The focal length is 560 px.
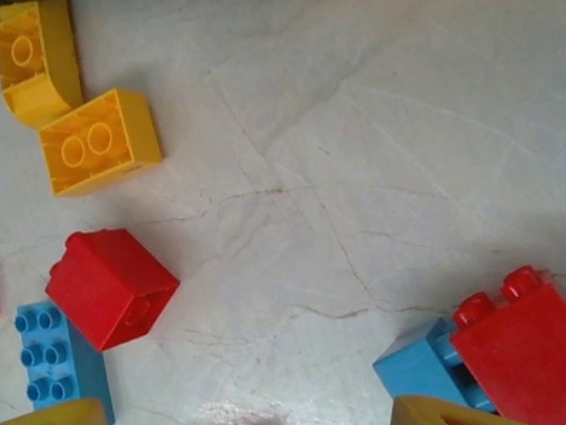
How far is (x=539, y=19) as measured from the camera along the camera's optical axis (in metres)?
0.180

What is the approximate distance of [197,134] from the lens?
0.763ft

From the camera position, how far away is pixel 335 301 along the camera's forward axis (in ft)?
0.693

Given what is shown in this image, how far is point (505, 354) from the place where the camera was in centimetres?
15.9

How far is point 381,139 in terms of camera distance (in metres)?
0.202

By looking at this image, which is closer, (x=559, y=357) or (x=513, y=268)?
(x=559, y=357)

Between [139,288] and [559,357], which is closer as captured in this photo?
[559,357]

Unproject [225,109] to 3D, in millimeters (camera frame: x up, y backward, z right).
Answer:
(42, -227, -23)

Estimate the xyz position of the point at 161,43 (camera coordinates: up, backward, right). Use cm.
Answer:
(7.3, -23.8, -5.2)

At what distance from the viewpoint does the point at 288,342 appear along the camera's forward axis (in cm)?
22.0

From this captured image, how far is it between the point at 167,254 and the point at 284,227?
0.187 ft

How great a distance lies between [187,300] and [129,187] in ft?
0.189

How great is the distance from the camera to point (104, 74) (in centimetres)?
25.1

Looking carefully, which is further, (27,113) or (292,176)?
(27,113)

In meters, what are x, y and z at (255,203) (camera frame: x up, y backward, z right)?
(0.004, -0.223, -0.011)

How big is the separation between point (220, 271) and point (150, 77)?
90mm

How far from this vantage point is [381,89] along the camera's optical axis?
0.201 meters

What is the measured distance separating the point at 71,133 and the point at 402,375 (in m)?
0.170

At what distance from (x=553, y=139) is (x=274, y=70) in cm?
10.0

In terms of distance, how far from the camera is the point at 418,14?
0.640 ft

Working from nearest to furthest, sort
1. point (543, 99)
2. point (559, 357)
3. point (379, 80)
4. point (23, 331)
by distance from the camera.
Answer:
point (559, 357) → point (543, 99) → point (379, 80) → point (23, 331)

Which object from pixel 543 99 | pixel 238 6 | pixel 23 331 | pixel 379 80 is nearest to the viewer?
pixel 543 99

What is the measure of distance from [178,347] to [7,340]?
11.1cm
